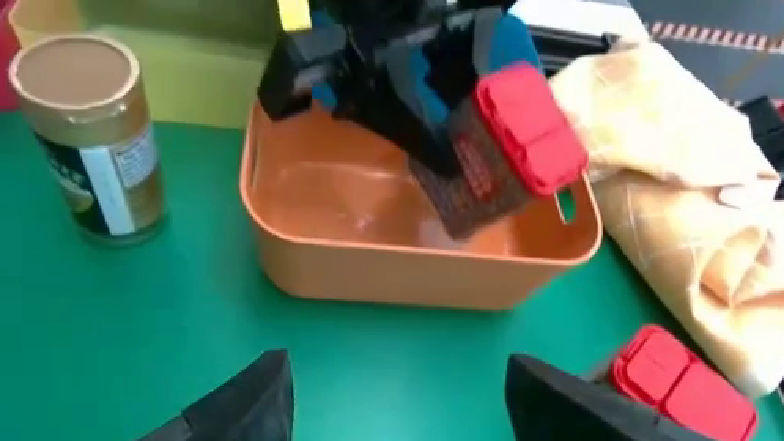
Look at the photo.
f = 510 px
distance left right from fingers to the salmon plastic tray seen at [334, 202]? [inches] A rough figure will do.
1 inch left
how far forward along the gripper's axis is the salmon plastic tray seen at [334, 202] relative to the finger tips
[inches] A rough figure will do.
approximately 10 inches
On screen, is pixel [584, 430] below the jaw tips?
yes
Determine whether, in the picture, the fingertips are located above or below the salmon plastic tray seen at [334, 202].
below
